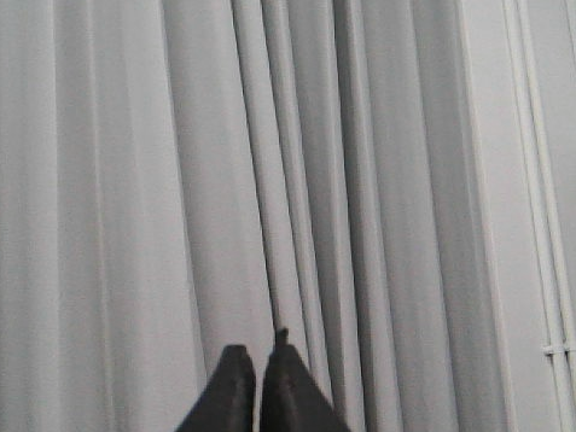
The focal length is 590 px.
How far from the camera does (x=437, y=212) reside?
1.064 m

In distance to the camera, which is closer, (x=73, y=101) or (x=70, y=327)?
(x=70, y=327)

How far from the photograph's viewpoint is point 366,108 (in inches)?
38.74

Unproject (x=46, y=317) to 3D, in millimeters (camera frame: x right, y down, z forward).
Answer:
(-267, 113, 649)

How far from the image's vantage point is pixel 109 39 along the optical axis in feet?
2.565

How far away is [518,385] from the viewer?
107.0 centimetres

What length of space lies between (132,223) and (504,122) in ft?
2.611

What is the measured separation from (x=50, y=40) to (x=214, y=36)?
0.750ft

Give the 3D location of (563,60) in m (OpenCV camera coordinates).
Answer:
(0.595, -0.336, 1.332)

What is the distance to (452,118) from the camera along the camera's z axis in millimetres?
1124

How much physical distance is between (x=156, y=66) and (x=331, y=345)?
47.0cm

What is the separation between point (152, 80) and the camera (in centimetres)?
76.8

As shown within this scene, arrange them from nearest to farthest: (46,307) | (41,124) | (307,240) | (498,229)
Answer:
1. (46,307)
2. (41,124)
3. (307,240)
4. (498,229)

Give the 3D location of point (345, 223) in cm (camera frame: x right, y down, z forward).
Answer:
(9.0, 1.2, 92.7)

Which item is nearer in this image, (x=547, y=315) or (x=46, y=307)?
(x=46, y=307)

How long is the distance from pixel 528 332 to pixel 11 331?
0.875 meters

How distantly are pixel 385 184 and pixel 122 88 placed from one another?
1.519 feet

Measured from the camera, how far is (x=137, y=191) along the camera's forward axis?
2.435ft

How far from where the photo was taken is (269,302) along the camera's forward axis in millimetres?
827

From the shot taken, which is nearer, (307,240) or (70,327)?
(70,327)

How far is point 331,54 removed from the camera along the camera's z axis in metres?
0.955

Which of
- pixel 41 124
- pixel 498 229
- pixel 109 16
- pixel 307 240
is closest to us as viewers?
pixel 41 124

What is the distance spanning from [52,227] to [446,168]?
70.4 cm
